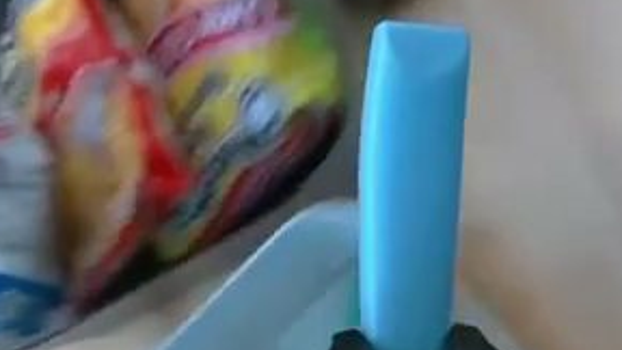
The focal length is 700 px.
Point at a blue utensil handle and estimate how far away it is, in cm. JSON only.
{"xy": [420, 55], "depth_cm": 9.1}
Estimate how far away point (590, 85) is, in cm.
26.7
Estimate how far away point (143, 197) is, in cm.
23.2
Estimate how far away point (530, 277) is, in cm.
27.1
